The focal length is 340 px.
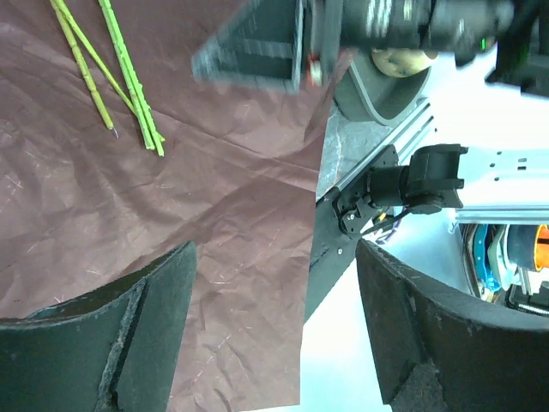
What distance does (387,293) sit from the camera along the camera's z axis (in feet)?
0.35

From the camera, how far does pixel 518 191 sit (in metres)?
0.70

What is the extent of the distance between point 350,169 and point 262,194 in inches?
7.58

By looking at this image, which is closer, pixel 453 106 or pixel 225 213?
pixel 225 213

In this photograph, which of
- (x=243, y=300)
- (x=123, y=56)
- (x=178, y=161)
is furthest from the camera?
(x=243, y=300)

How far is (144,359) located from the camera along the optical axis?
0.09 meters

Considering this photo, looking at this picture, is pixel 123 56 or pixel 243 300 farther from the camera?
pixel 243 300

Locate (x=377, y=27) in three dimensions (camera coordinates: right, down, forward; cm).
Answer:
(6.2, -11.5, 21.3)

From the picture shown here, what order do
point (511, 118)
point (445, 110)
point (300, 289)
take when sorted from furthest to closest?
point (445, 110)
point (511, 118)
point (300, 289)

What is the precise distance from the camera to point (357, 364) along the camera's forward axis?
520 millimetres

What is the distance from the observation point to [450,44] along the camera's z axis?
21.7 centimetres

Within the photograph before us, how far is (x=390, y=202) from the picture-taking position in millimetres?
505

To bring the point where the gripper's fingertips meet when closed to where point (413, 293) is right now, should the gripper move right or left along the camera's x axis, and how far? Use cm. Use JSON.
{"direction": "right", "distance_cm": 3.7}

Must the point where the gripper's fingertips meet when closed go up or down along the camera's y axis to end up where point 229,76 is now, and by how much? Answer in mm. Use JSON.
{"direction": "up", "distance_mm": 111}

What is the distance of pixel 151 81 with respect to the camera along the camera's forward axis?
306 millimetres

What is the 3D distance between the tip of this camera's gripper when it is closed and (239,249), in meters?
0.22

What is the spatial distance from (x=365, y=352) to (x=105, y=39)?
53.7 centimetres

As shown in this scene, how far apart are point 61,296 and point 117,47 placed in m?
0.21

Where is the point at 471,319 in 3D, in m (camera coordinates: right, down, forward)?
(0.037, 0.022, 0.065)

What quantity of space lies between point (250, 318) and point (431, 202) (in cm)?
27.4

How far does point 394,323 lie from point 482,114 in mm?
724

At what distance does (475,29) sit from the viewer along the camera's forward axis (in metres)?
0.21

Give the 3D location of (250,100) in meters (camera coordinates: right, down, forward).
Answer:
(-0.033, -0.117, 0.370)

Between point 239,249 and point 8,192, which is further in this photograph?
point 239,249

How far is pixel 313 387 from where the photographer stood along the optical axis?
45.1cm

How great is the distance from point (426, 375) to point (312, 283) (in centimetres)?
37.7

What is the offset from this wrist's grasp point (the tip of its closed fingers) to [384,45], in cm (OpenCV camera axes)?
(7.2, -12.8, 7.5)
